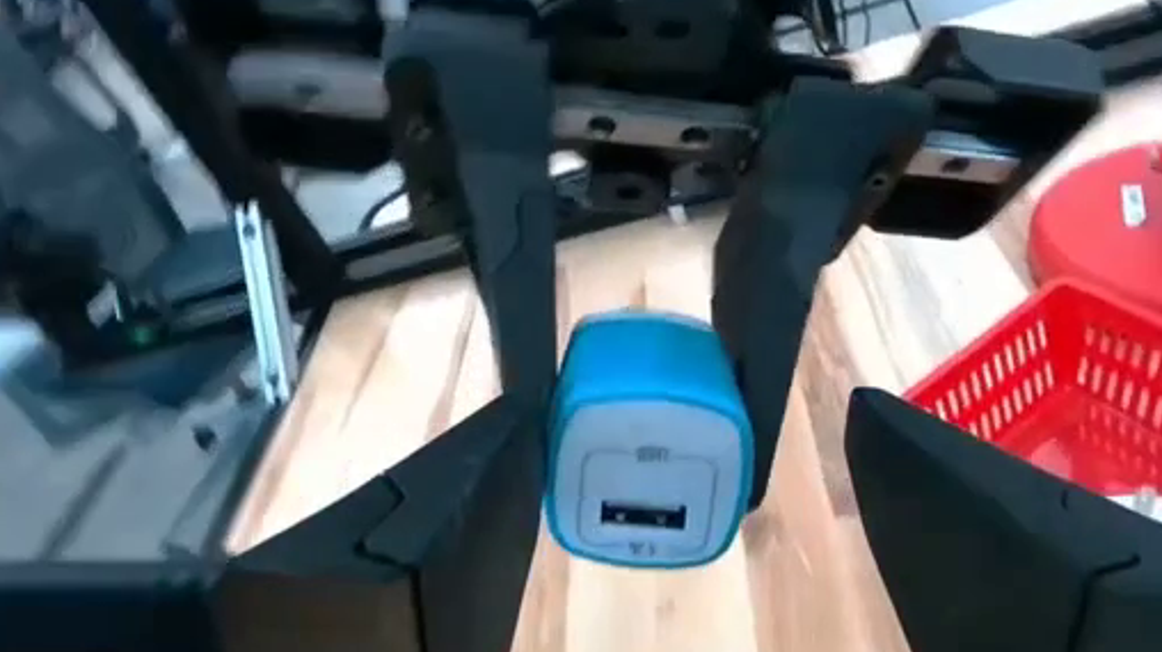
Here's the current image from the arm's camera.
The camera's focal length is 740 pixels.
Q: How wide is the white charger located at [653, 424], so I know how far to open the claw, in m? Answer in a sentence.
A: The white charger located at [653, 424] has a width of 0.028 m.
Q: How far back from the lens is the white charger located at [653, 424], in m? Answer in a sentence.
A: The camera's distance to the white charger located at [653, 424] comes out to 0.101 m.
